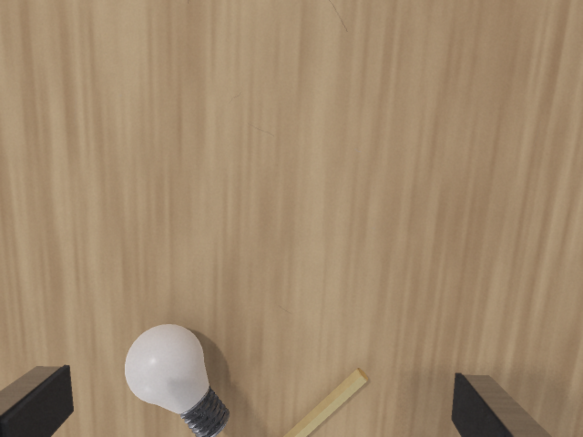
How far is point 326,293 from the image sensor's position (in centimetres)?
16.9

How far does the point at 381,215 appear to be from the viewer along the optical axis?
162mm

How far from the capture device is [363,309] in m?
0.170

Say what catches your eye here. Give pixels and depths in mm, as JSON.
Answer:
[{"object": "bulb", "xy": [175, 378], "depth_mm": 146}]

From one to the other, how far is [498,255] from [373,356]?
0.072 meters

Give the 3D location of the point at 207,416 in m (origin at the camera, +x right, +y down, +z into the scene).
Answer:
(-0.036, 0.083, 0.157)

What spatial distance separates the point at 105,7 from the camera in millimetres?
148

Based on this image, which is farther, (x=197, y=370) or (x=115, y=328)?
(x=115, y=328)

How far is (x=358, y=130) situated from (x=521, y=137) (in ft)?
0.221

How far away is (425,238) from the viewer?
163mm

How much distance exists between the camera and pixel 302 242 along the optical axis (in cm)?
16.5

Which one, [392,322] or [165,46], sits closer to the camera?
[165,46]

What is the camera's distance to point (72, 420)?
184 millimetres

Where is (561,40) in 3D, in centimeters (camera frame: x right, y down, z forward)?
(10.6, -7.0, 14.7)

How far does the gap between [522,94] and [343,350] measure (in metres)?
0.134

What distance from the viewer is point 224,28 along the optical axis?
148mm

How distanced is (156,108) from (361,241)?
0.339 feet
